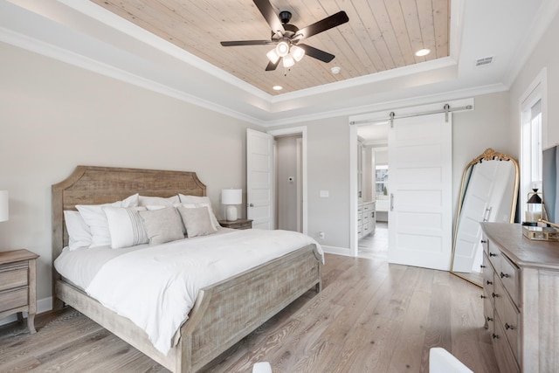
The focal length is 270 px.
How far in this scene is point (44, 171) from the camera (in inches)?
105

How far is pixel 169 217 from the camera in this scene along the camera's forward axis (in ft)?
9.37

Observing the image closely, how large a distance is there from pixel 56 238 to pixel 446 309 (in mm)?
3956

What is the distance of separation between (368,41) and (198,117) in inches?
103

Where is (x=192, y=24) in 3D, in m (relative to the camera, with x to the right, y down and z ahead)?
(-0.88, -1.64, 2.74)

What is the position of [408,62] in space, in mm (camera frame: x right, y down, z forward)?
(1717, -1653, 3609)

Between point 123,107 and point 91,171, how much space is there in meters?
0.88

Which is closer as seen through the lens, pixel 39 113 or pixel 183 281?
pixel 183 281

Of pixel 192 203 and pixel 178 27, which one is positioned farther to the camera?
pixel 192 203

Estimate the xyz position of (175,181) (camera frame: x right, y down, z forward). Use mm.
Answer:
(-1458, -74, 3814)

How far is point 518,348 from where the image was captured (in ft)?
4.05

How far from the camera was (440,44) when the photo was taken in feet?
10.2

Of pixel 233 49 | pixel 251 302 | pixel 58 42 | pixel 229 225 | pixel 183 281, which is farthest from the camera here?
pixel 229 225

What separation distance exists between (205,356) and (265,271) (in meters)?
0.76

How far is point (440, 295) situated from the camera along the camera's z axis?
3.07 m

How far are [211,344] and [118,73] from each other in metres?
3.11

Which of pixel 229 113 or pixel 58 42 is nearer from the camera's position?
pixel 58 42

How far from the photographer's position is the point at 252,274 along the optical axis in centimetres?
215

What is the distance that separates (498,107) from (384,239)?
11.5 ft

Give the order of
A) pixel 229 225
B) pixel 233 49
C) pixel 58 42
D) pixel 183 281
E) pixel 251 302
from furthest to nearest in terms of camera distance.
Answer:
pixel 229 225 > pixel 233 49 > pixel 58 42 > pixel 251 302 > pixel 183 281

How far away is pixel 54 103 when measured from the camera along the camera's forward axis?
2.72 m

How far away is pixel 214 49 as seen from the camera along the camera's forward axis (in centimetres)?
325

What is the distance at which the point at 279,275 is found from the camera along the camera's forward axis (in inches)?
97.8
